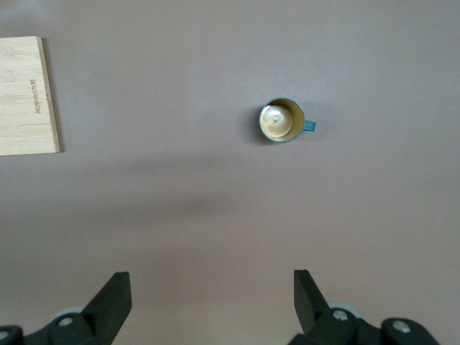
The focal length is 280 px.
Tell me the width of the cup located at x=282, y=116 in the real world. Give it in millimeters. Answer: 94 millimeters
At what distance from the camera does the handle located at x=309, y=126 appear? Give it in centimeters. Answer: 55.8 centimeters
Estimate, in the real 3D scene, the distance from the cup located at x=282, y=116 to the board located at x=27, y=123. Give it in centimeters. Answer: 54.7 centimeters
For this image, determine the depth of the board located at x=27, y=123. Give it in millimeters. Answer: 595 millimeters
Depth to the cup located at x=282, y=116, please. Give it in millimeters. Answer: 586 millimeters
